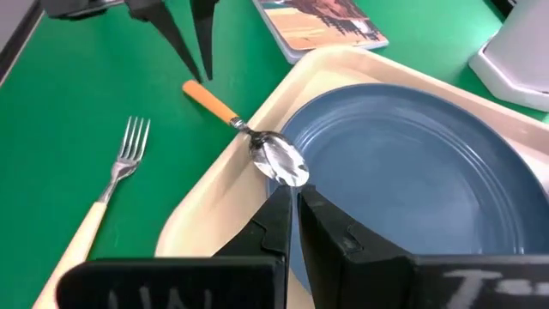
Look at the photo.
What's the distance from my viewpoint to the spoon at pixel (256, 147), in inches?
9.0 in

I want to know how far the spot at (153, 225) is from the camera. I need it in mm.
241 mm

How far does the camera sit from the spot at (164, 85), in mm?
326 mm

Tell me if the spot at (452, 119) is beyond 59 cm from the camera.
no

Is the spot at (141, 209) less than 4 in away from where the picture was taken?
no

